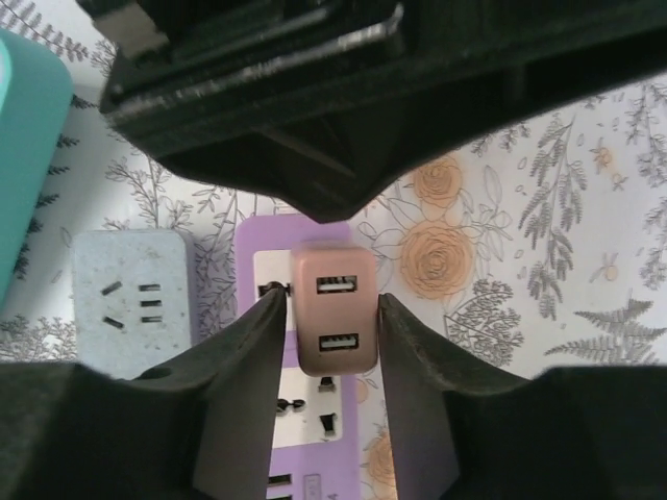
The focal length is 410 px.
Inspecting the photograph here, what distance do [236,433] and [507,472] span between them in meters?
0.05

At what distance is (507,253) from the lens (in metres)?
0.22

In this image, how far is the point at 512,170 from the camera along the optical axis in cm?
21.5

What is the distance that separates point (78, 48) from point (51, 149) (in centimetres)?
5.2

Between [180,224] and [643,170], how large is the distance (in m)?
0.25

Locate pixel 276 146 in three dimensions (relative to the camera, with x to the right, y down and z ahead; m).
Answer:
(-0.014, -0.023, 0.094)

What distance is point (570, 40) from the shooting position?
0.154 feet

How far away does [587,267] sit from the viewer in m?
0.23

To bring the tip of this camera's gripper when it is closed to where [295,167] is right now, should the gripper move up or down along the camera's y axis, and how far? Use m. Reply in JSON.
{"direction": "up", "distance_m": 0.039}

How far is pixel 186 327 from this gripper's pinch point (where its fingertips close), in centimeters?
6.2

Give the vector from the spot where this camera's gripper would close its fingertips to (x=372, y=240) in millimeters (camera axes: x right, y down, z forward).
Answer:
(20, -23, 56)

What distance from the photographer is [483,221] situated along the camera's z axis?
0.21 meters

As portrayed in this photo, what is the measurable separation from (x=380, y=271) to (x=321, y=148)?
0.13m

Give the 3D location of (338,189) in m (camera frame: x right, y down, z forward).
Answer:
(0.001, -0.016, 0.111)

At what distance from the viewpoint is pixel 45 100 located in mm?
147

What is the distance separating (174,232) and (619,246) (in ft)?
0.77

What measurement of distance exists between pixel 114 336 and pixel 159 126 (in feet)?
0.41

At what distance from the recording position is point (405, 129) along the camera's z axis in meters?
0.09

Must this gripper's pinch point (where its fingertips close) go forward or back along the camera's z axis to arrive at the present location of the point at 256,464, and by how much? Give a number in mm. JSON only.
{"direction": "back", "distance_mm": 55}

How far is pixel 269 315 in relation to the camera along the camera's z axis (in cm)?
11.6

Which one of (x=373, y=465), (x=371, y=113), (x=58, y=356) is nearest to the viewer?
(x=371, y=113)

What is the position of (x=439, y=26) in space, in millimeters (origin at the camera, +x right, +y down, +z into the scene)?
(13, -28, 51)

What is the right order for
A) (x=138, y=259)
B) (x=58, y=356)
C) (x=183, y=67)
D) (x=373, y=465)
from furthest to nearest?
(x=373, y=465), (x=58, y=356), (x=138, y=259), (x=183, y=67)

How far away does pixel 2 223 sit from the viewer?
153 millimetres

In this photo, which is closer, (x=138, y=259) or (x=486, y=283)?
(x=138, y=259)

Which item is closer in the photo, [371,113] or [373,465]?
[371,113]

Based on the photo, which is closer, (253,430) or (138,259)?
(253,430)
